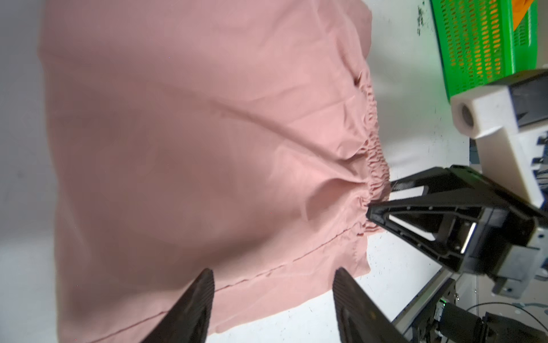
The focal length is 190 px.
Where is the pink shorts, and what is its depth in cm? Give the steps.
Location: (193, 163)
Endpoints: (56, 173), (381, 151)
Apparent size = √((381 − 56)² + (173 − 151)²) = 326 px
Real size ≈ 25.0 cm
Distance = focal length × real size ÷ apparent size = 190 × 25.0 ÷ 326 = 14.6 cm
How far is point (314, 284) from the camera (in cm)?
21.8
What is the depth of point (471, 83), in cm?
37.7
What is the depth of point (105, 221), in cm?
12.6
